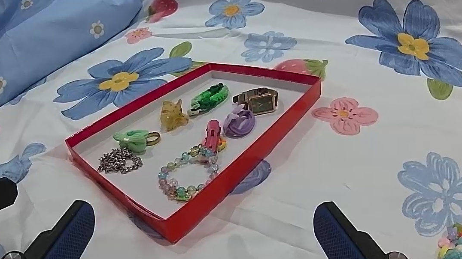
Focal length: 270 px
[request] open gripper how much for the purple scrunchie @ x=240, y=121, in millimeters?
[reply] 32
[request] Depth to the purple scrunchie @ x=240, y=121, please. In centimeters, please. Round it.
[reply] 31
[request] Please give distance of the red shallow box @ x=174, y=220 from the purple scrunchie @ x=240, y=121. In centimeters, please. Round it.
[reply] 16
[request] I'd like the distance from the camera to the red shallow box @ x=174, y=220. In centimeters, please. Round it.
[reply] 18
